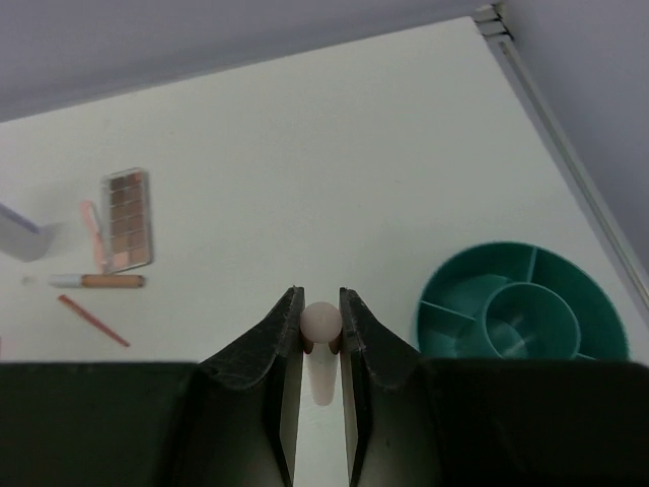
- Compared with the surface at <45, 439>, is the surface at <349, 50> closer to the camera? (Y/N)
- N
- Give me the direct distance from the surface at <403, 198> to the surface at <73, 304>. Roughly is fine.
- About 0.38 m, straight-line.
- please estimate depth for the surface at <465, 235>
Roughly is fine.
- Around 0.42 m.
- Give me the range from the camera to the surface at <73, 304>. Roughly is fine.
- Roughly 0.43 m from the viewpoint.
